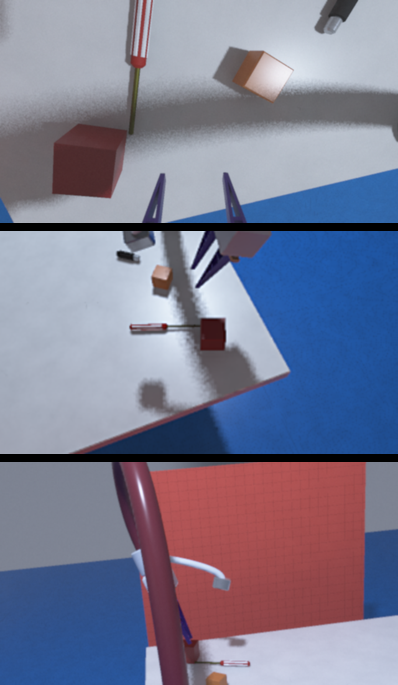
quick q: the block @ (88, 161) farther from cam than the plug @ (339, 15)? Nope
quick q: the point at (182, 89) farther from cam than the screwdriver @ (139, 48)? Yep
The cube @ (263, 75) closer than 7 cm to the lens? Nope
How far away does the point at (319, 14) sit from the point where this was shot, in cm? 19.5 cm from the camera.
How much distance separates the camera from the point at (16, 96), in cm? I'd say 17.9 cm.
